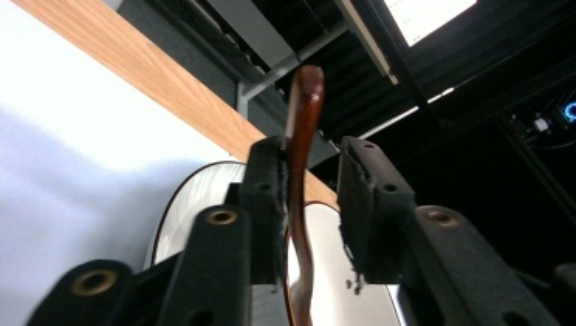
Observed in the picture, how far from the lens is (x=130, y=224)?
168mm

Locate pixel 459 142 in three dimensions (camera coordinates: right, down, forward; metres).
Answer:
(0.671, -0.080, 1.329)

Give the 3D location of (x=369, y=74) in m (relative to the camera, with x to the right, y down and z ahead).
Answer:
(0.540, -0.588, 2.230)

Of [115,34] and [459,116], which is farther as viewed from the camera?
[459,116]

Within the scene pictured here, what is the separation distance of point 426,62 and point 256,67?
3.704ft

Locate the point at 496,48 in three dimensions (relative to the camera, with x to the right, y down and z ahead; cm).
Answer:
(133.5, -73.6, 215.2)

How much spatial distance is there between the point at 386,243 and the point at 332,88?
2.307 m

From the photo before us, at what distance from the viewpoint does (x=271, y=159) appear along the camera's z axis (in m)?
0.094

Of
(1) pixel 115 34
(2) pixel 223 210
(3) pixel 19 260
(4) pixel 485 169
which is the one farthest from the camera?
(4) pixel 485 169

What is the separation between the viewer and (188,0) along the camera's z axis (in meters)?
1.801

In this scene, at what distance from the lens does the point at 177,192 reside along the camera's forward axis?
16.1cm

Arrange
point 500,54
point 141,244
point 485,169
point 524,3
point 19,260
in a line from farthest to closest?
point 500,54 → point 524,3 → point 485,169 → point 141,244 → point 19,260

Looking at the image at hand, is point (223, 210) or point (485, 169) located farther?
point (485, 169)

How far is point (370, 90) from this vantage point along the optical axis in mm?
2329

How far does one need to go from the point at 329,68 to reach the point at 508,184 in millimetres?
1312

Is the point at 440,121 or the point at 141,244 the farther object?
the point at 440,121

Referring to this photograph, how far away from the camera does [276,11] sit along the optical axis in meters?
1.837

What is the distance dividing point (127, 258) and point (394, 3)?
159.3 centimetres

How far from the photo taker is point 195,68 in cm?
157.5

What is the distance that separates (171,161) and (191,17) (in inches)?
70.93

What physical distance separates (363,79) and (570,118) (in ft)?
4.035

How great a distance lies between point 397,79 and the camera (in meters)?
1.308

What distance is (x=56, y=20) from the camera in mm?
212
